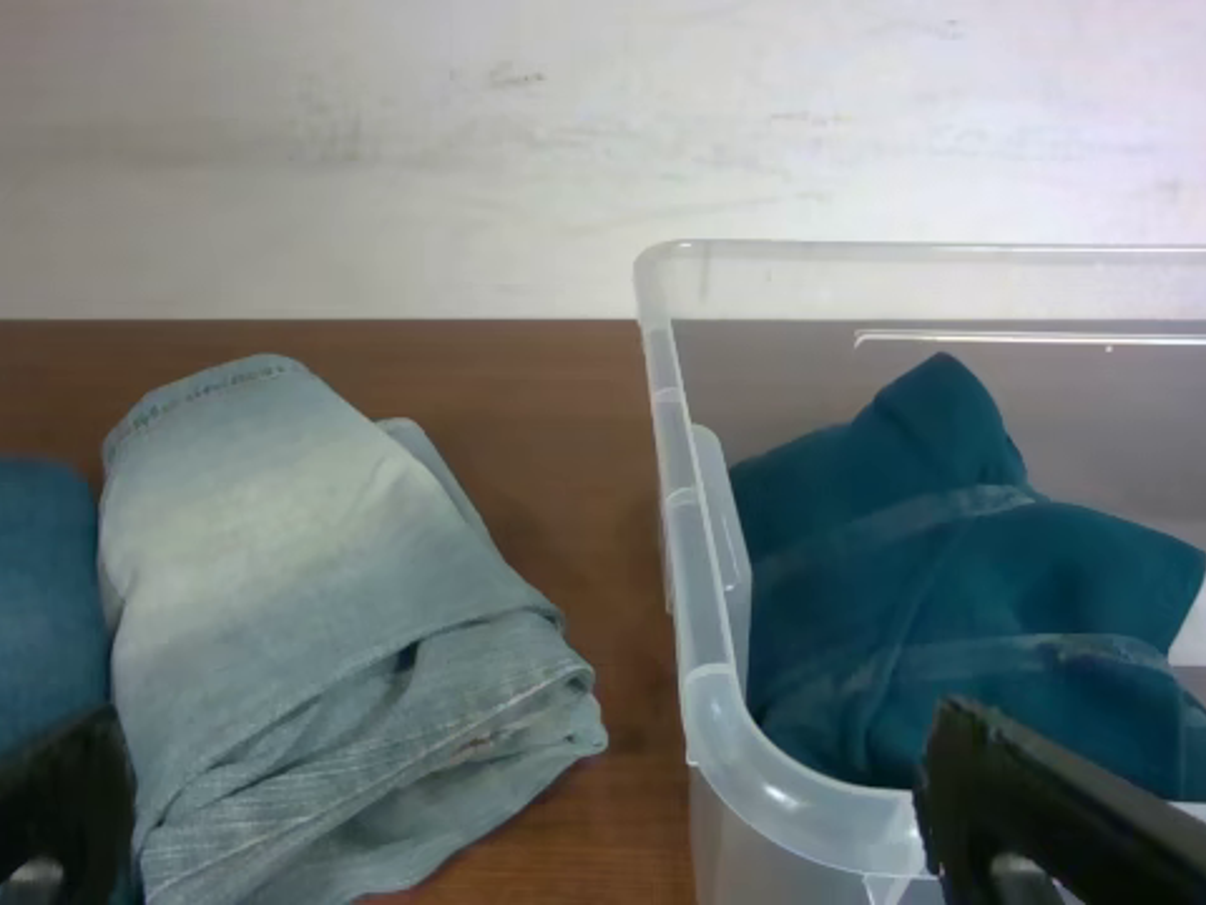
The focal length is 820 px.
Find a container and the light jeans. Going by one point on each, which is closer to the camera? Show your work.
Container: at (1136, 348), depth ≈ 35.3 cm
Light jeans: at (360, 705), depth ≈ 25.7 cm
Compare the depths: 25.7 < 35.3
Closer to the camera: light jeans
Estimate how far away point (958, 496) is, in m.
0.280
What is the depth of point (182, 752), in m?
0.236
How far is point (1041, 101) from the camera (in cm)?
53.3
